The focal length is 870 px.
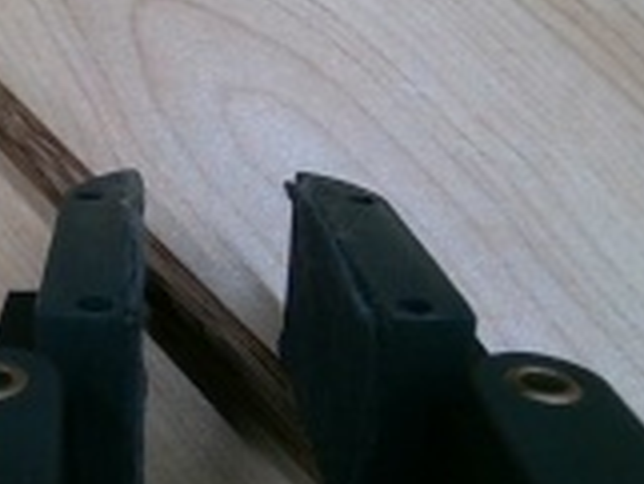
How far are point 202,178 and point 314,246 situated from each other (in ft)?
0.121

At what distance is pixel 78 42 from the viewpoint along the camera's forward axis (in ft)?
0.413

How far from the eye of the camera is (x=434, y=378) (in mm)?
76

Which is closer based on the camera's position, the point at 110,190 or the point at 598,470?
the point at 598,470

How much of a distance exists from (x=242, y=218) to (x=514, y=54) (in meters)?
0.050

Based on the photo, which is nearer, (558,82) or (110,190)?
(110,190)

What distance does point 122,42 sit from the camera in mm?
127

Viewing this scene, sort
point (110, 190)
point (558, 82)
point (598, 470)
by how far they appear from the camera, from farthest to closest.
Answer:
1. point (558, 82)
2. point (110, 190)
3. point (598, 470)

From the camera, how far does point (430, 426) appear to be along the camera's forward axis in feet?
0.253

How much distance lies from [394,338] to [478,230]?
0.053m

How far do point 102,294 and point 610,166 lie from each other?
8.4 centimetres

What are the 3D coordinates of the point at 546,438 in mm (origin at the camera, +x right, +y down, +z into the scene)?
(16, 14, 68)

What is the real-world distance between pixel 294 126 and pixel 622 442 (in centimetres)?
7.0

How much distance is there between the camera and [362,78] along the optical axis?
131mm

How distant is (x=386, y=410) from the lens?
75 millimetres

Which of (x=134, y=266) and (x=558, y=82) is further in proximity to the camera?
(x=558, y=82)

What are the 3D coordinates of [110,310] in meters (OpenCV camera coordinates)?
(-0.018, 0.006, 0.071)

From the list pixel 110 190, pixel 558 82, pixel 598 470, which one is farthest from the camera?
pixel 558 82

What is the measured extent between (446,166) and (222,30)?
0.127 ft

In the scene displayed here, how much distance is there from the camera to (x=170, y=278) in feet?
0.371

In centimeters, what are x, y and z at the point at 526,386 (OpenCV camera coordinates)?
(1.6, 1.2, 7.5)

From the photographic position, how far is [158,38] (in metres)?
0.129

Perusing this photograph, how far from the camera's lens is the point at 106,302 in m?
0.072
